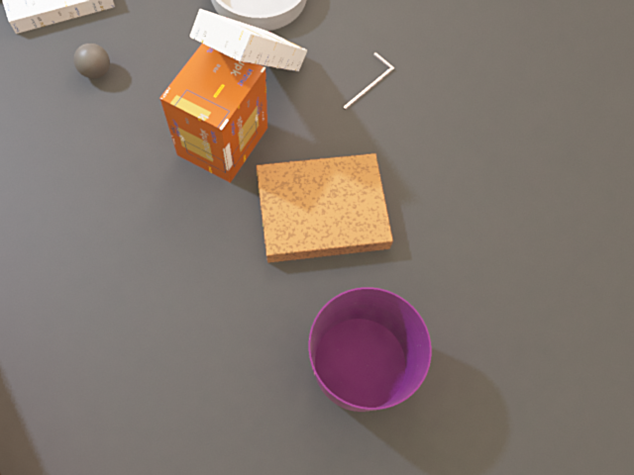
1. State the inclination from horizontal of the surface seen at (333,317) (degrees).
Around 84°
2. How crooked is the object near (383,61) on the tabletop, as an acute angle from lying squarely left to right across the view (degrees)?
Around 45°
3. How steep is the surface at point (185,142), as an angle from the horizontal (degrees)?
Around 90°
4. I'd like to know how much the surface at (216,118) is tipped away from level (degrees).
Around 0°
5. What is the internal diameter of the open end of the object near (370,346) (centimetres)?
Around 10.8 centimetres
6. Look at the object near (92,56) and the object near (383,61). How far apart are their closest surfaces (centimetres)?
Around 27.9 centimetres
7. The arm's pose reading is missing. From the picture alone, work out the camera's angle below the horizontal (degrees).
Around 68°
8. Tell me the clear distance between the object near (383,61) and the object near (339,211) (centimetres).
Around 7.5 centimetres
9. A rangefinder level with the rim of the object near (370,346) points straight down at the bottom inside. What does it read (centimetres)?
Around 7.7 centimetres
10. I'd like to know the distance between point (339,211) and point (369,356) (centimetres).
Around 15.7 centimetres
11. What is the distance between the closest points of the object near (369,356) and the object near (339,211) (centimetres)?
Around 7.0 centimetres
